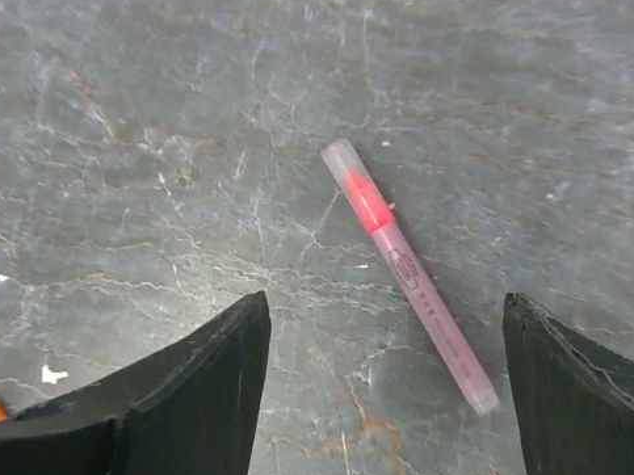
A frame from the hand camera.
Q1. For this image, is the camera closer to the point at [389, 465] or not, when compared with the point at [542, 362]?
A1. no

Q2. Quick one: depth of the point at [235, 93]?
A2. 24.7 centimetres

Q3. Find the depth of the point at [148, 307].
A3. 24.2 centimetres

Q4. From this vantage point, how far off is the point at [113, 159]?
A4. 25.3 centimetres

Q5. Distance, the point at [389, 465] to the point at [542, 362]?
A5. 13.0 centimetres

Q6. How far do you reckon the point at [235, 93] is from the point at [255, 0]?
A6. 4.2 centimetres

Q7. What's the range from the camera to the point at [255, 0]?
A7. 25.0 centimetres

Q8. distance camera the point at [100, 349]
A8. 24.4 centimetres

